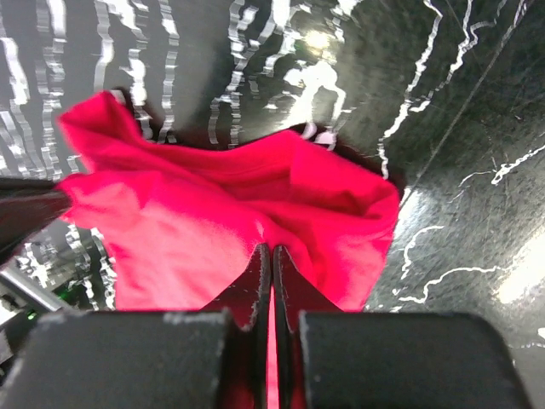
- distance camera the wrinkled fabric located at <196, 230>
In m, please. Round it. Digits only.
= 0.19
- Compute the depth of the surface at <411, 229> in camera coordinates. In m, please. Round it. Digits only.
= 0.17
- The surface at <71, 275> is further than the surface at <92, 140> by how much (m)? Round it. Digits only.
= 0.18
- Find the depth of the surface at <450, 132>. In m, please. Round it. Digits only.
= 0.14
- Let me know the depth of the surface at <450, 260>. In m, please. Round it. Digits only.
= 0.17
